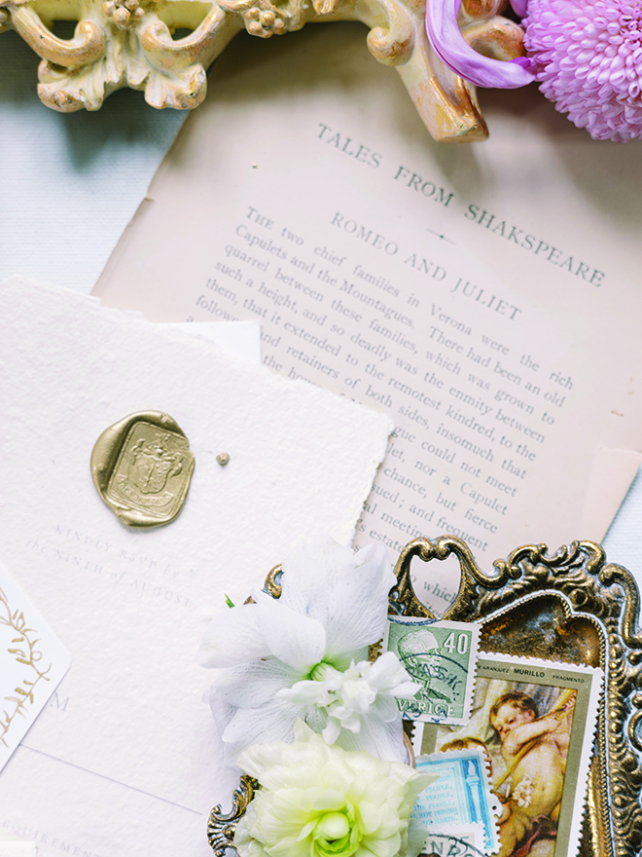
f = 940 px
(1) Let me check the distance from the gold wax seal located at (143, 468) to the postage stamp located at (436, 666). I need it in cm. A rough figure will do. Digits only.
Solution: 8
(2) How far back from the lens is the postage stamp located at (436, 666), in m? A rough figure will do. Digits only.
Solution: 0.21
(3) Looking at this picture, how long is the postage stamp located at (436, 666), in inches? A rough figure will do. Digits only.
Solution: 1
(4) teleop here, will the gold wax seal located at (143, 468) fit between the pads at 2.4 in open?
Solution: yes
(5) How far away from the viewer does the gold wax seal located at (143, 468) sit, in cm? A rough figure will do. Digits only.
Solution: 23
